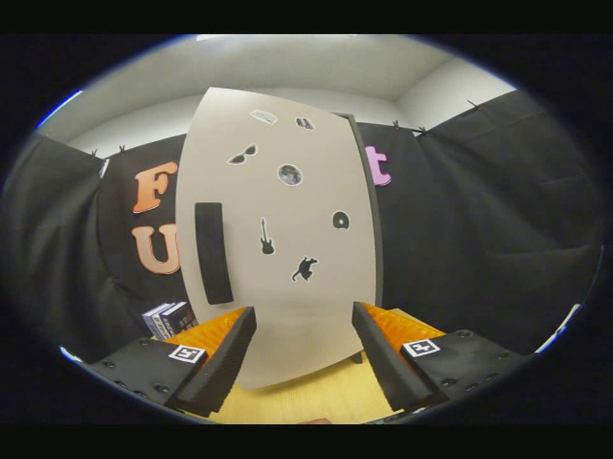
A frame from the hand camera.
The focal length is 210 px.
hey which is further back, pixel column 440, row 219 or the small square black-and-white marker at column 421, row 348 pixel column 440, row 219
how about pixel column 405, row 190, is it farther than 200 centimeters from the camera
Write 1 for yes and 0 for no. 0
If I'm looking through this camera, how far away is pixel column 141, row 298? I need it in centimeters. 75.2
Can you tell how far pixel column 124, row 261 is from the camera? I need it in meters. 0.740
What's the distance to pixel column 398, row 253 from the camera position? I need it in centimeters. 90.8
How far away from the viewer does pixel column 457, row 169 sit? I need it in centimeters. 84.8
